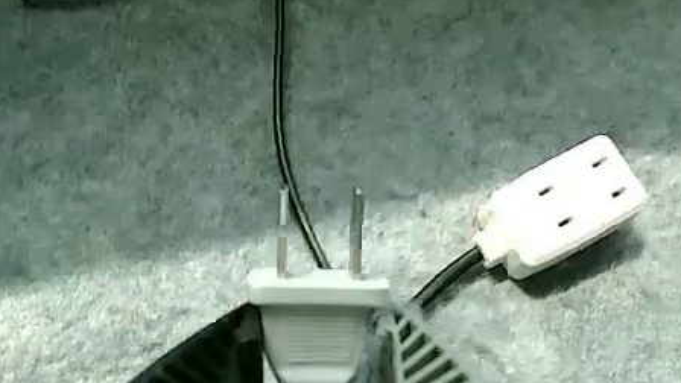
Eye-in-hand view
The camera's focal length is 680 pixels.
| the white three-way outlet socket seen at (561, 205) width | 31mm |
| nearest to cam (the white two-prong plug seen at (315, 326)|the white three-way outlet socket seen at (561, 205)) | The white two-prong plug |
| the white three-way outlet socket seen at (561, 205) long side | 58mm |
